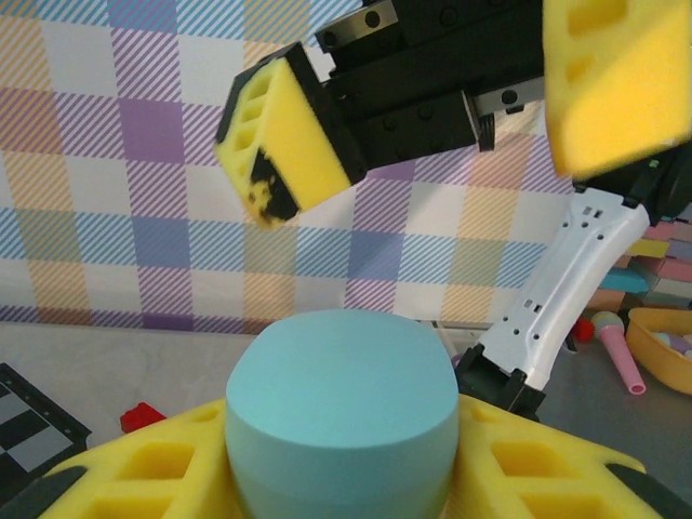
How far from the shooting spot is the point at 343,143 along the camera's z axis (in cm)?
17.8

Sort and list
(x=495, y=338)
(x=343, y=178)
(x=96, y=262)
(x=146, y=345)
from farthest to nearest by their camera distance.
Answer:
(x=96, y=262), (x=146, y=345), (x=495, y=338), (x=343, y=178)

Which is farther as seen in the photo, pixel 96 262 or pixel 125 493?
pixel 96 262

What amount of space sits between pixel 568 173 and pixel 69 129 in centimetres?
70.6

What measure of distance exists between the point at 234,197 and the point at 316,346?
61.7 cm

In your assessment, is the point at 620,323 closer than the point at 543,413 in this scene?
No

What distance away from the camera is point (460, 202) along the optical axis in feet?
2.251

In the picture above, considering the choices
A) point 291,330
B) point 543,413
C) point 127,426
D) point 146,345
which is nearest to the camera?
point 291,330

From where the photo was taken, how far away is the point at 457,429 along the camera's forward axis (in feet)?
0.221

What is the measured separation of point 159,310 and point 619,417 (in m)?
0.731

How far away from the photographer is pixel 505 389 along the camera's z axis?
0.393 m

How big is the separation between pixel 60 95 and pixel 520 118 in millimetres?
668

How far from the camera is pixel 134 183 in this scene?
0.647 metres

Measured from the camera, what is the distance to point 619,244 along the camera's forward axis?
383 millimetres

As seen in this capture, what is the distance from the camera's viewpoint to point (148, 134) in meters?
0.619

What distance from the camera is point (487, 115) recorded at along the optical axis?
17.0 cm

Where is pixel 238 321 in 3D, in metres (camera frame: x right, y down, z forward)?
(-0.180, 0.108, 0.754)

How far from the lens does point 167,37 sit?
0.570 metres

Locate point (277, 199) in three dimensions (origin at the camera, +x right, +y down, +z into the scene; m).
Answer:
(-0.020, -0.020, 0.137)

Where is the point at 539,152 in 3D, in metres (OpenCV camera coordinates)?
(0.312, -0.169, 0.660)

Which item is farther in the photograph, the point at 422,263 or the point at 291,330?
the point at 422,263

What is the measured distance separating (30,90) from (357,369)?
720mm

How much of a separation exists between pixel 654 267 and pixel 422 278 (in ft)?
1.343
